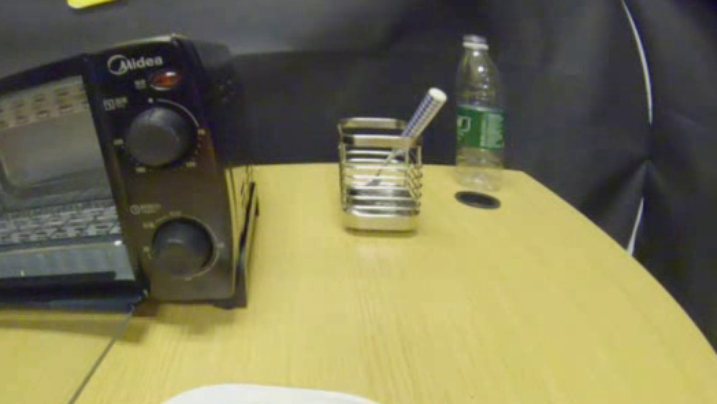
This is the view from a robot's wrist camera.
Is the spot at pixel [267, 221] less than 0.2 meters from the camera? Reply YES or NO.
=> NO
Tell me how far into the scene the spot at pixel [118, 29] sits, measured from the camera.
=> about 0.621 meters
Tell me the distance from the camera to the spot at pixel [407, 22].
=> about 0.692 meters
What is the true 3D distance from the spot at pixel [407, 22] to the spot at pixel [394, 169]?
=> about 0.403 meters
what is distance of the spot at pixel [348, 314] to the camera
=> about 0.299 meters
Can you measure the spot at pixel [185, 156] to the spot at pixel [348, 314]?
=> about 0.161 meters
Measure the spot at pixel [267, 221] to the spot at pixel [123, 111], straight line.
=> about 0.252 meters
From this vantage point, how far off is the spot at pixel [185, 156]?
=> about 0.236 meters
